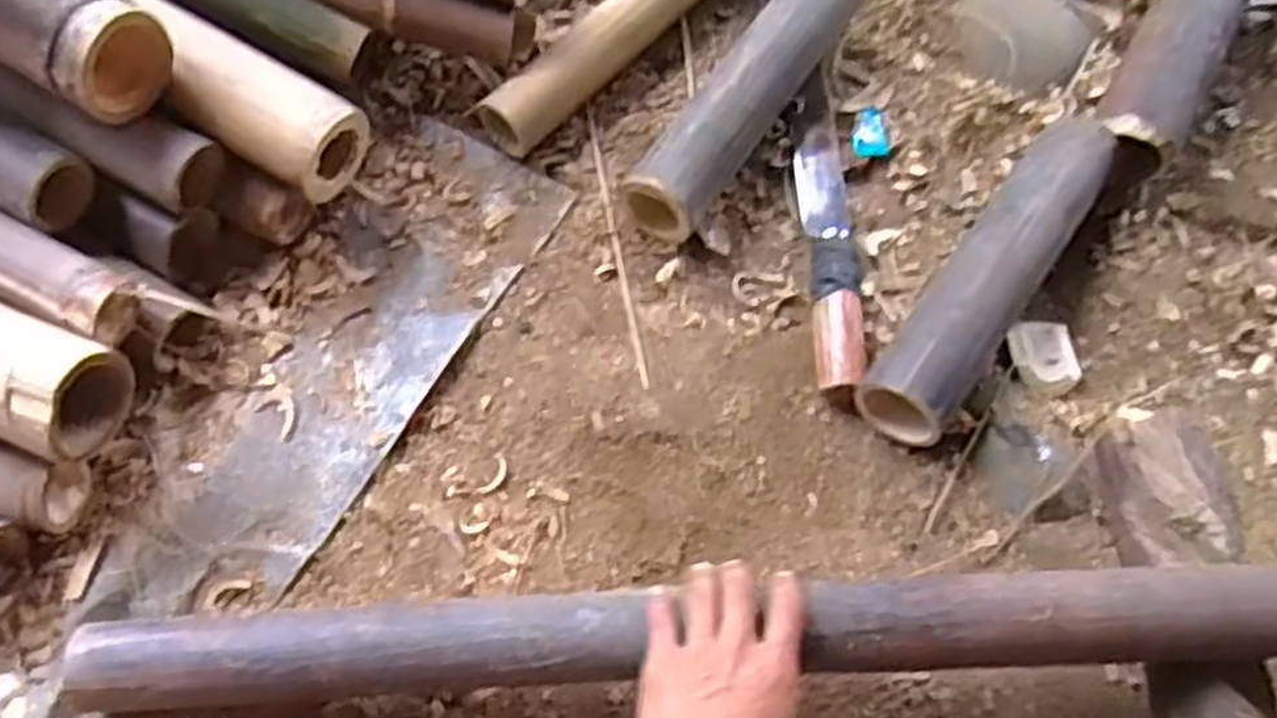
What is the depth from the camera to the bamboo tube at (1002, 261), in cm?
73.6
